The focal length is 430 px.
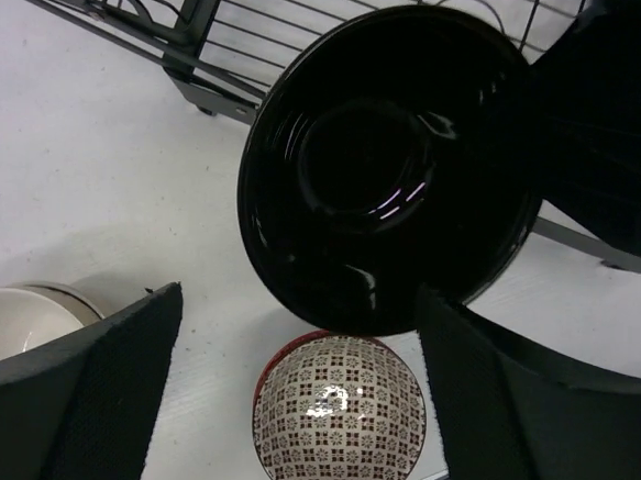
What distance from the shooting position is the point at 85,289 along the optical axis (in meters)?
0.344

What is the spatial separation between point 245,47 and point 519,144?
0.892 ft

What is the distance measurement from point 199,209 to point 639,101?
303 millimetres

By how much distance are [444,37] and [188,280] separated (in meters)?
0.281

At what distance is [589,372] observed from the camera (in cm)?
7.4

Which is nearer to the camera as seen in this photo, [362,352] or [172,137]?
[362,352]

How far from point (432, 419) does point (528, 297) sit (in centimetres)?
13.3

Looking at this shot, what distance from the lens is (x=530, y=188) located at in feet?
0.495

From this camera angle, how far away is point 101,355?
9.3 centimetres

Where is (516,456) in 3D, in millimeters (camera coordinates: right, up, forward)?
(35, -39, 76)

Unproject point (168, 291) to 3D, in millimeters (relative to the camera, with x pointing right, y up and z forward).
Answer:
(-49, -17, 138)

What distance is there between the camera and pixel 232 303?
0.351m

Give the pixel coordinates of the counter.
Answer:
(69,140)

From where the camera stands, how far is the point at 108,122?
1.139 feet

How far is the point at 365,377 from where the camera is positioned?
280 mm

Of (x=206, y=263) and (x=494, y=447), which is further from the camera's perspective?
(x=206, y=263)

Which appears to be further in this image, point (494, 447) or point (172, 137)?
point (172, 137)

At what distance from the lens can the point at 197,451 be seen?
1.141 ft
